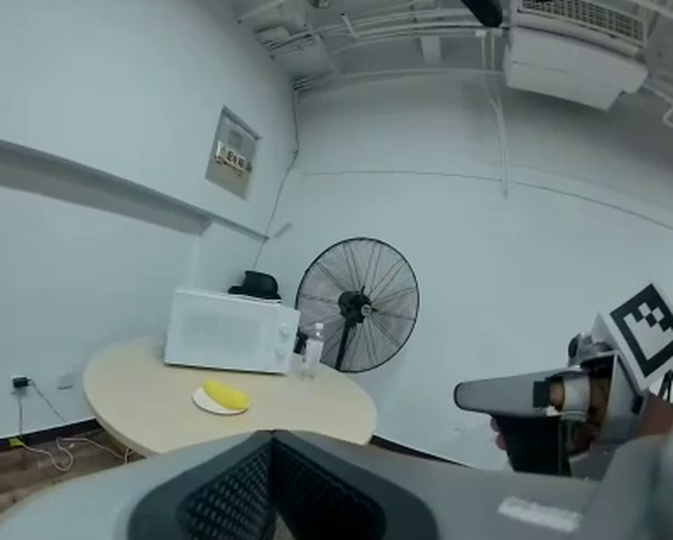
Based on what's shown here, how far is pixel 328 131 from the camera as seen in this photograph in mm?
2303

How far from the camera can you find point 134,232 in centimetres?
116.9

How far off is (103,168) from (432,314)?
6.969ft

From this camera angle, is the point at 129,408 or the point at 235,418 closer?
the point at 129,408

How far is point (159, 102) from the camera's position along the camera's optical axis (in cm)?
107.8

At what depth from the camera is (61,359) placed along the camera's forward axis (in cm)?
75.9

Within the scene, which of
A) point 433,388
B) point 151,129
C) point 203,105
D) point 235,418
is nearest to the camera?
point 235,418

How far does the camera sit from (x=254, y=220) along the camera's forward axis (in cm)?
199.8

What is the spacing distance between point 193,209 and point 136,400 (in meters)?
1.34

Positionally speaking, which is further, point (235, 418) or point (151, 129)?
point (151, 129)

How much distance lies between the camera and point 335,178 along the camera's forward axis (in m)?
2.21

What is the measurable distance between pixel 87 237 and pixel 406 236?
2039 mm

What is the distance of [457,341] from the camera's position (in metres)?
1.72

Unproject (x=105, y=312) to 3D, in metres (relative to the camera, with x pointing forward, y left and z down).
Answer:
(1.012, 1.245, 0.199)

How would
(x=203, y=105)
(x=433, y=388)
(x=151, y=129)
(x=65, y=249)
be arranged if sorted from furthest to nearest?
(x=433, y=388) > (x=203, y=105) > (x=151, y=129) > (x=65, y=249)

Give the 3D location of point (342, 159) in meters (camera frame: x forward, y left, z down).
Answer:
(2.220, -0.076, -0.954)

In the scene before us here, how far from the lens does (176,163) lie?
124.8 centimetres

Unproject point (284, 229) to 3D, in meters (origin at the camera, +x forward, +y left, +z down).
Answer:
(2.274, 0.451, -0.373)

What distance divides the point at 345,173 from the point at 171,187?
1.42 metres

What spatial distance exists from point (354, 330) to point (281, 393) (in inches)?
35.16

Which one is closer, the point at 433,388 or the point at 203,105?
the point at 203,105

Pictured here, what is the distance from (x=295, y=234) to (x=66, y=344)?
186.9 centimetres

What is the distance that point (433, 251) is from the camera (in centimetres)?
188.1
